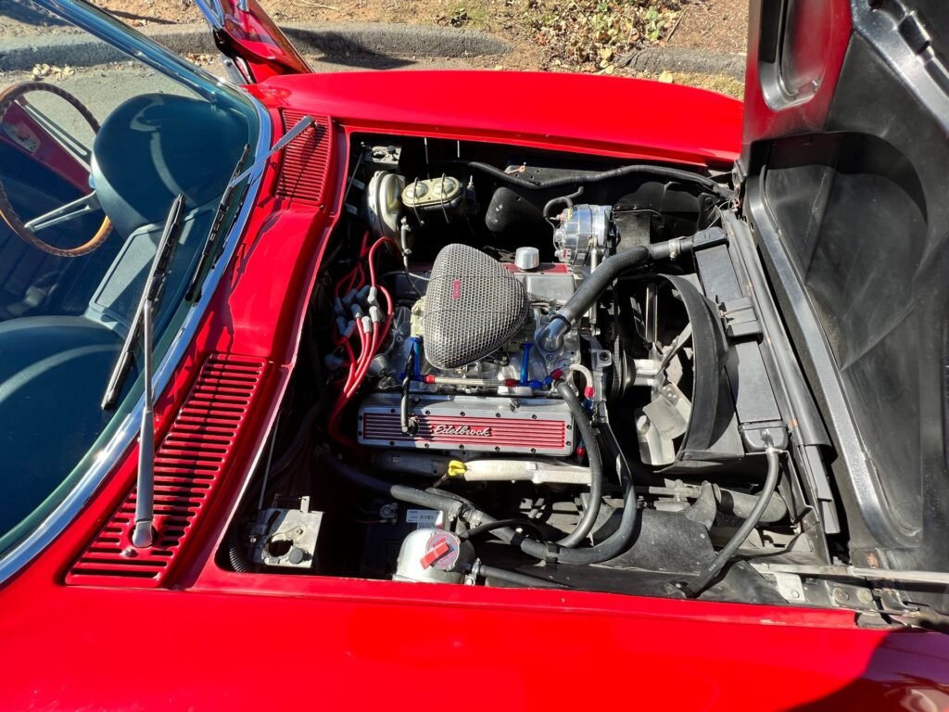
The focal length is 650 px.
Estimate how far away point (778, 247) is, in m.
1.476
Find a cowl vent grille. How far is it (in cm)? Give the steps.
Location: (178, 477)
Endpoints: (111, 584), (251, 358)
Size in the image = √((251 - 111)² + (584 - 358)²) = 266 px
True size ≈ 45.9 cm
Distance from the camera = focal length × true size / size in the image = 650 × 45.9 / 266 = 112.2 cm
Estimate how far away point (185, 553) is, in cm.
106.2
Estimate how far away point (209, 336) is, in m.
1.243
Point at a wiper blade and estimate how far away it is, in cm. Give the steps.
Location: (145, 304)
Endpoints: (109, 408), (183, 196)
Size in the image = √((183 - 109)² + (408 - 196)²) = 225 px
True size ≈ 40.1 cm
Distance from the camera = focal length × true size / size in the image = 650 × 40.1 / 225 = 115.8 cm
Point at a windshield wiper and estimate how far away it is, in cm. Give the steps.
Location: (148, 397)
Endpoints: (133, 545), (180, 195)
Size in the image = √((180 - 133)² + (545 - 195)²) = 353 px
True size ≈ 59.4 cm
Distance from the camera = focal length × true size / size in the image = 650 × 59.4 / 353 = 109.4 cm
